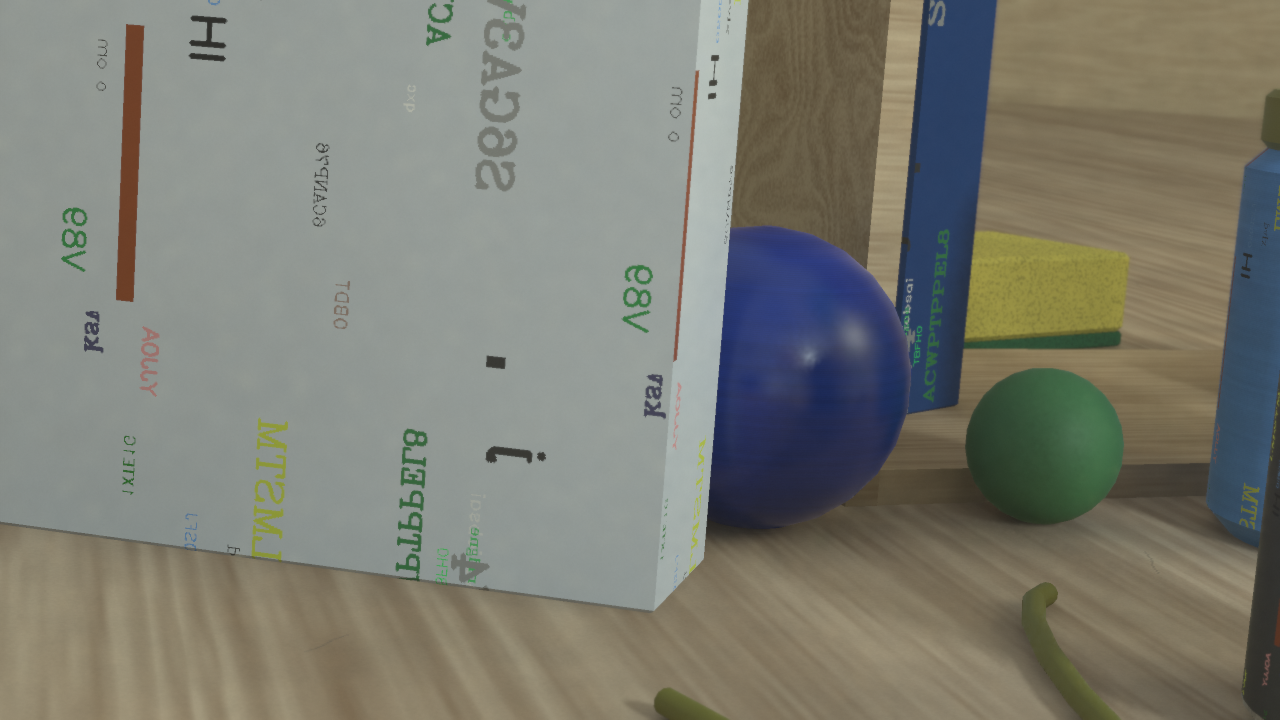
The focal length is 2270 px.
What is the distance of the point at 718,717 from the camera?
0.387m

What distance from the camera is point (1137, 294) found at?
1.111m

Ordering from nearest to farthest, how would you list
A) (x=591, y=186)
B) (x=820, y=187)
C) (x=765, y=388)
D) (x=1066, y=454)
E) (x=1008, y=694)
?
(x=1008, y=694) → (x=591, y=186) → (x=765, y=388) → (x=1066, y=454) → (x=820, y=187)

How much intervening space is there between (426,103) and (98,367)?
0.094 meters

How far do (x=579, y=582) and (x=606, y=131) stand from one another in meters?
0.093

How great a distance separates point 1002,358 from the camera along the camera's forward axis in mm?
800

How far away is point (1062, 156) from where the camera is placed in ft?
7.458

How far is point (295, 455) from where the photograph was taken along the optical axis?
18.98 inches

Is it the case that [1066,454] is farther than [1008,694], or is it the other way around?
[1066,454]

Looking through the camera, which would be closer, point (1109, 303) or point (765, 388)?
point (765, 388)

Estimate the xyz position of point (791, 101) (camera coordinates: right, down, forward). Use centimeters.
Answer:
(4.1, -6.9, 61.1)

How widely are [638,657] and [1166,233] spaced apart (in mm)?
1096

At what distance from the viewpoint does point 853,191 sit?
0.580 meters

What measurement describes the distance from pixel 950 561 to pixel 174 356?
0.185 m

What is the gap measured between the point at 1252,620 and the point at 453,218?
0.578 feet

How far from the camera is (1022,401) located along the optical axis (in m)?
0.565

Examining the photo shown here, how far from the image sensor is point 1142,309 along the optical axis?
1.052 m

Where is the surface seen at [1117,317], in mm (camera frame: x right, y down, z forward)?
(193, -17, 917)

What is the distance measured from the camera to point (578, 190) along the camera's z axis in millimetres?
459

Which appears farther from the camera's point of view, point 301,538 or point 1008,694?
point 301,538

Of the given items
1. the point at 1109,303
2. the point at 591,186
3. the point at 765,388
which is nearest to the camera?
the point at 591,186

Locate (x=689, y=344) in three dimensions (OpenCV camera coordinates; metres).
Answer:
(0.010, -0.003, 0.473)

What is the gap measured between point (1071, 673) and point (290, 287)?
17.8cm
